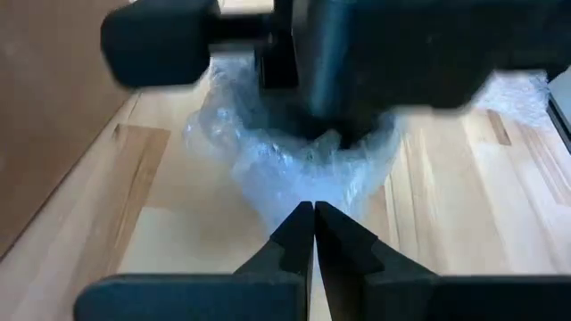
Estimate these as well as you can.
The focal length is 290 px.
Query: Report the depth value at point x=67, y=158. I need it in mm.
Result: 208
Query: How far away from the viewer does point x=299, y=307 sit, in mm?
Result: 36
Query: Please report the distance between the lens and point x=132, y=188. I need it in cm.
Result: 21.6
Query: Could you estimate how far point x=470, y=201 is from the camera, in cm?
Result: 24.5
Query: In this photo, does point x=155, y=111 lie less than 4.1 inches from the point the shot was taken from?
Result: No
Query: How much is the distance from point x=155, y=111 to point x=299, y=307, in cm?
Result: 26.0
